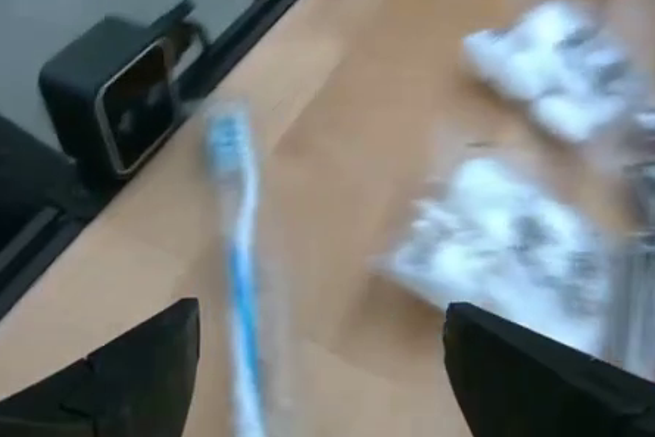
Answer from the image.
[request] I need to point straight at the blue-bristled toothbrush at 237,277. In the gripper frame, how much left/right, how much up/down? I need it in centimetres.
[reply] Shift 2.4 cm to the left and 2.5 cm down.
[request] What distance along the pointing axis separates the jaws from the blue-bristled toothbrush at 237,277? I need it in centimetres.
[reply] 7.4 cm more.
